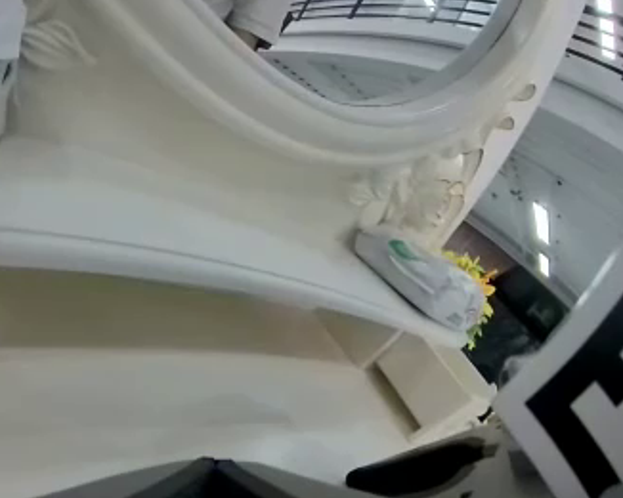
Find the depth of the spot at pixel (230, 96).
Answer:
18 cm
By what amount is the spot at pixel (155, 329) deeper than the spot at pixel (56, 237)?
Answer:
11 cm
If I drew a straight line from the spot at pixel (180, 184) to the spot at pixel (56, 237), how long would it be?
Answer:
13 cm
I'd like the distance from the camera to the spot at pixel (0, 378).
Answer:
7 cm
